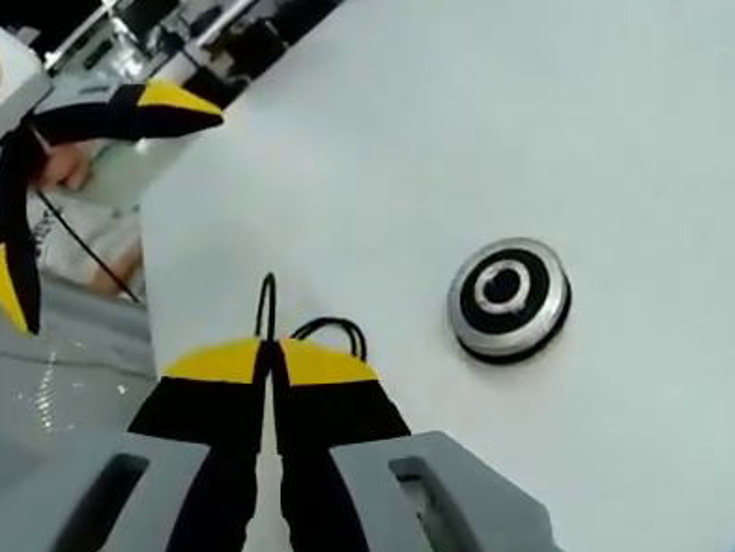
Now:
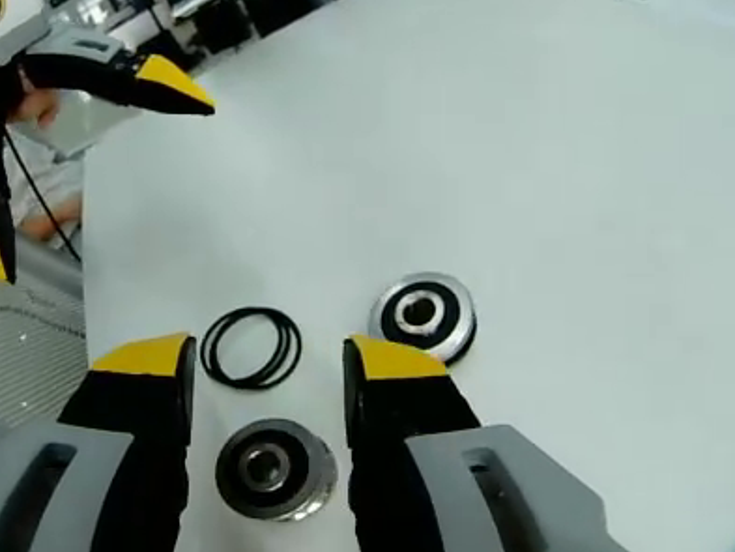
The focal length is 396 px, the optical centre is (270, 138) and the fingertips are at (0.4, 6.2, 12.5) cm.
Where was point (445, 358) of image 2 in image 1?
[541, 334]
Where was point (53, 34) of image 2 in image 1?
[57, 89]
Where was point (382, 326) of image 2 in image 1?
[462, 310]
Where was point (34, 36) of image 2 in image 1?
[38, 95]
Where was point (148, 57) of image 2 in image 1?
[148, 83]
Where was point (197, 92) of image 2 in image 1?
[201, 105]
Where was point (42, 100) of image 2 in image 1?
[68, 158]
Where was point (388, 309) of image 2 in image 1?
[466, 289]
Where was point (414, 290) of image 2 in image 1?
[493, 262]
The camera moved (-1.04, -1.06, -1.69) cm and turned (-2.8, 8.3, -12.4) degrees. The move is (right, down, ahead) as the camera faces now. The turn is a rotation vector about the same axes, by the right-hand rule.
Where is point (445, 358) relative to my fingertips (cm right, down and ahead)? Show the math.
Same point in image 1: (541, 334)
Lens distortion: too large to triangulate
Depth ≈ 11.8 cm
Right of the camera ≈ 6.4 cm
Down from the camera ≈ 8.0 cm
From the fingertips = (right, down, depth) - fingertips = (6.4, 8.0, 11.8) - (0.4, 6.2, 12.5) = (6.0, 1.8, -0.7) cm
Between the fingers? no
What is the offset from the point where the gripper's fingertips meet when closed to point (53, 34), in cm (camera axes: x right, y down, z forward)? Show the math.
Same point in image 1: (57, 89)
Lens distortion: too large to triangulate
Depth ≈ 21.5 cm
Right of the camera ≈ -13.5 cm
Down from the camera ≈ -6.5 cm
From the fingertips = (right, down, depth) - fingertips = (-13.5, -6.5, 21.5) - (0.4, 6.2, 12.5) = (-13.9, -12.7, 9.0) cm
Between the fingers? no
